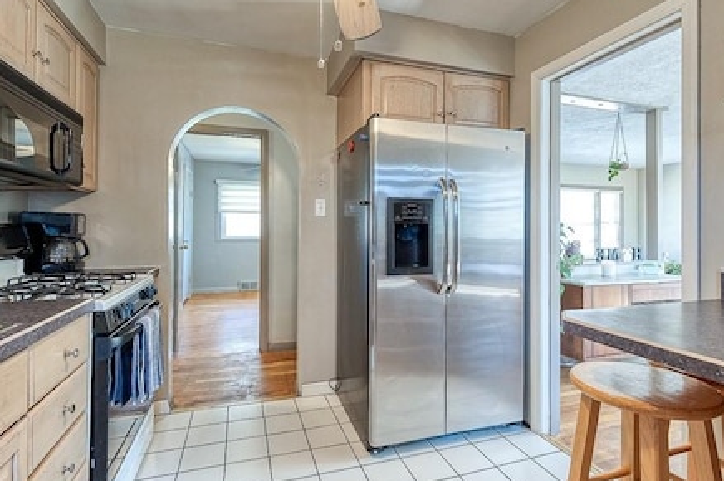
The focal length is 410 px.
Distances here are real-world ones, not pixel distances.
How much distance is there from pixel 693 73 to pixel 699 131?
0.72ft

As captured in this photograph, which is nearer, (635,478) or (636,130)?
(635,478)

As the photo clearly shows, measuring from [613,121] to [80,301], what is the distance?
16.2 feet

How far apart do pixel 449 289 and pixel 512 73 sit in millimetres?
1410

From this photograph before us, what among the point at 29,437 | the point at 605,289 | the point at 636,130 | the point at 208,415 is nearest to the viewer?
the point at 29,437

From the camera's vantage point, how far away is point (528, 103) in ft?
7.84

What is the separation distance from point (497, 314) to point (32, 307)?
210cm

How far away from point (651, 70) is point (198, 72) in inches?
127

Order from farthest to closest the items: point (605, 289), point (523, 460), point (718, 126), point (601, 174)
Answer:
point (601, 174), point (605, 289), point (523, 460), point (718, 126)

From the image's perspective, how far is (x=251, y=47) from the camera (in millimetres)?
2722

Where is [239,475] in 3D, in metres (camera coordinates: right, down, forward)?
(-0.58, 1.11, 2.03)

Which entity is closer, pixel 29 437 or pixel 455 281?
pixel 29 437

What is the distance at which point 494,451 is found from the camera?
2231 mm

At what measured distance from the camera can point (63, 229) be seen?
2.29 meters

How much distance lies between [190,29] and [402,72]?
135 centimetres

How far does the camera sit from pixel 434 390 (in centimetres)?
227

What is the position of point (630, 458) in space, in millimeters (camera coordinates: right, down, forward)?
(814, 657, 1260)

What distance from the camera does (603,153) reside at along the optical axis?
19.1 ft

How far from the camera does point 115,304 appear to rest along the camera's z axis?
1.62 metres

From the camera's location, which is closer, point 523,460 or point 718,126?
point 718,126

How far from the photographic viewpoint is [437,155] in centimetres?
219

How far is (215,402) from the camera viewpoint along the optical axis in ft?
9.35

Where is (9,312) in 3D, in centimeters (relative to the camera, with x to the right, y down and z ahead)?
(-106, 21, 127)
